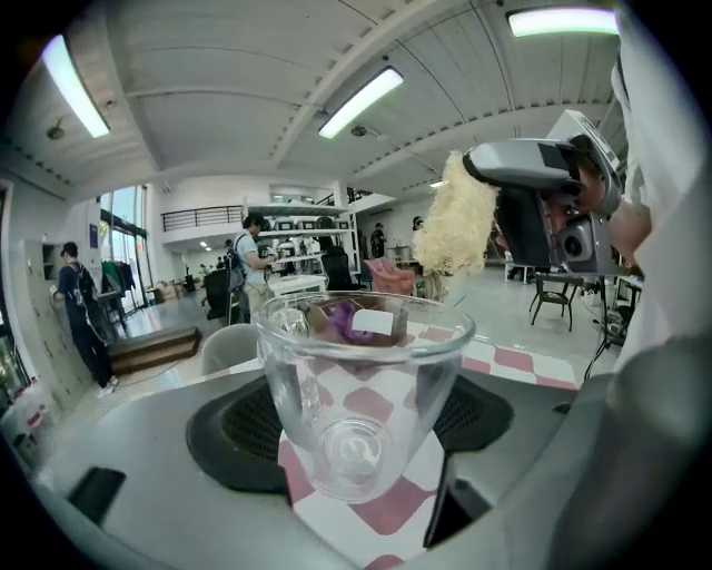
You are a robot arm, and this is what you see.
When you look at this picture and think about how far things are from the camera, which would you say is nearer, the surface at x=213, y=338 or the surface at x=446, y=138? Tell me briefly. The surface at x=213, y=338 is closer to the camera.
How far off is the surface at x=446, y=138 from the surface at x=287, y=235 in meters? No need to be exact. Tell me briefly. approx 3.1 m
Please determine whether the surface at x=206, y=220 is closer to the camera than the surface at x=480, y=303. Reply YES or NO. NO
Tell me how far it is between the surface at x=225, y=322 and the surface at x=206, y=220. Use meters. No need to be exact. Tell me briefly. Close to 6.4 m.
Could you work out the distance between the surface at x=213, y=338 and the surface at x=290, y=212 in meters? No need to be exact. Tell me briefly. 2.7 m or so.
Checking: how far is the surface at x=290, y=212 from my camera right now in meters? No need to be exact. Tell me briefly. Somewhere near 2.7 m.
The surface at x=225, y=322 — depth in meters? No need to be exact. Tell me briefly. About 2.4 m from the camera.
